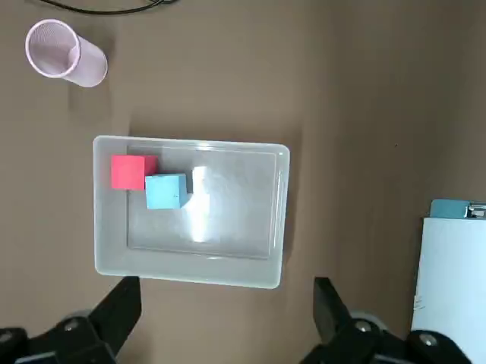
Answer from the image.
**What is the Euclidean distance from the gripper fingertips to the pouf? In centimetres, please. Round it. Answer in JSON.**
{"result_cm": null}

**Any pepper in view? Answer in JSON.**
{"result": false}

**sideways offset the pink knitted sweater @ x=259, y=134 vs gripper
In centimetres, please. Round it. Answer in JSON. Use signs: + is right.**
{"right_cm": null}

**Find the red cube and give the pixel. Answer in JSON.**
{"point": [130, 172]}

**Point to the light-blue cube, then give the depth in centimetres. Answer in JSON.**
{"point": [166, 191], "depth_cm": 52}

